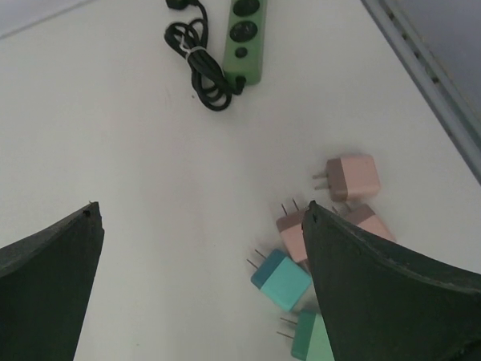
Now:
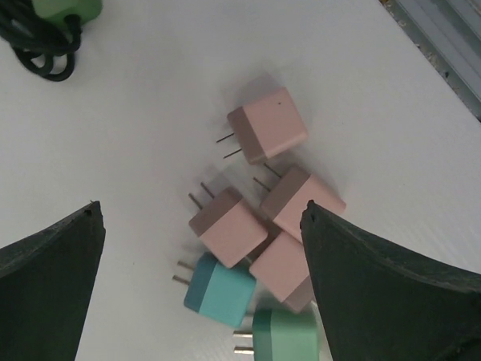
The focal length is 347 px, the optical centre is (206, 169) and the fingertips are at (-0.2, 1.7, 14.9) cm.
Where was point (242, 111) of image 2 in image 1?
[339, 160]
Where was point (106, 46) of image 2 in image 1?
[253, 105]
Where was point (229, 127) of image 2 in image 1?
[323, 173]
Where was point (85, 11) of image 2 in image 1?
[250, 78]
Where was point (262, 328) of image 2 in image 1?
[307, 317]
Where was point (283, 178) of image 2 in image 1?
[353, 212]
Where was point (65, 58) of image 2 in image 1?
[225, 99]
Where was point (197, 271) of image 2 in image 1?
[268, 259]
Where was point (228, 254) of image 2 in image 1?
[298, 251]
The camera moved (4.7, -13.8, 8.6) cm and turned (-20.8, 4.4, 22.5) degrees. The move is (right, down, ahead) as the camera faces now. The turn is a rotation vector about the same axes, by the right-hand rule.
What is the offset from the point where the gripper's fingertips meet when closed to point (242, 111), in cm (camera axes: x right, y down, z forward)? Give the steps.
Match in image 1: (339, 160)
Lens distortion: small
With the camera's turn undone = (339, 160) rotated by (20.8, -4.4, -22.5) degrees = (282, -19)
Parallax in y = -19 - 111 = -130 px
Pixels from centre = -19 - 169 = -188 px
Depth = (focal length * move down - pixels from centre * move ahead) / parallax = (347 * (-13.8) - (-188) * 8.6) / (-130) = (-4788.6 - (-1616.8)) / (-130) = -3171.8 / (-130) = 24.4 cm
Right of the camera = (x - centre x) * depth / focal length = (242 - 206) * 24.4 / 347 = 2.5 cm
Down from the camera = (y - centre y) * depth / focal length = (111 - 169) * 24.4 / 347 = -4.1 cm
From the fingertips = (right, down, depth) - fingertips = (2.5, -4.1, 24.4) - (-0.2, 1.7, 14.9) = (2.7, -5.8, 9.5) cm
Between the fingers? no
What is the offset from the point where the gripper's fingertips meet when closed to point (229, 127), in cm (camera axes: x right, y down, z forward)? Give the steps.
Match in image 1: (323, 173)
Lens distortion: small
With the camera's turn undone = (323, 173) rotated by (20.8, -4.4, -22.5) degrees = (270, 2)
Parallax in y = 2 - 127 = -125 px
Pixels from centre = 2 - 169 = -167 px
Depth = (focal length * move down - pixels from centre * move ahead) / parallax = (347 * (-13.8) - (-167) * 8.6) / (-125) = (-4788.6 - (-1436.2)) / (-125) = -3352.4 / (-125) = 26.8 cm
Right of the camera = (x - centre x) * depth / focal length = (229 - 206) * 26.8 / 347 = 1.8 cm
Down from the camera = (y - centre y) * depth / focal length = (127 - 169) * 26.8 / 347 = -3.2 cm
From the fingertips = (right, down, depth) - fingertips = (1.8, -3.2, 26.8) - (-0.2, 1.7, 14.9) = (2.0, -4.9, 11.9) cm
Between the fingers? no
